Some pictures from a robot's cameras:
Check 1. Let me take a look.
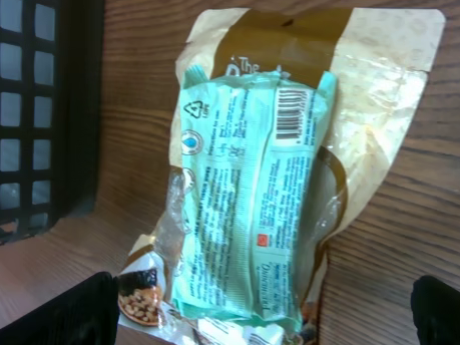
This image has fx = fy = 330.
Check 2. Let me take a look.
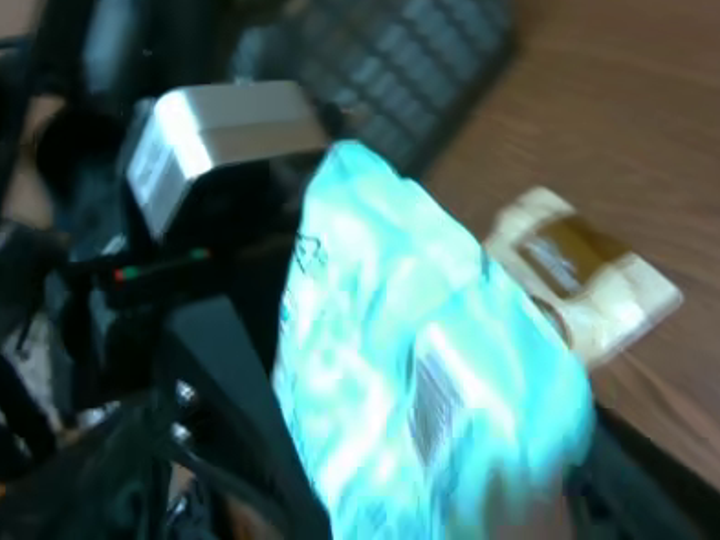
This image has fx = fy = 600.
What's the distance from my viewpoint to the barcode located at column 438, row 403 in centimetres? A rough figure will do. 9 cm
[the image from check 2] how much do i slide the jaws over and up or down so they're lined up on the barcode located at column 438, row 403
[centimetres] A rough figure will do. 1 cm to the right, 0 cm up
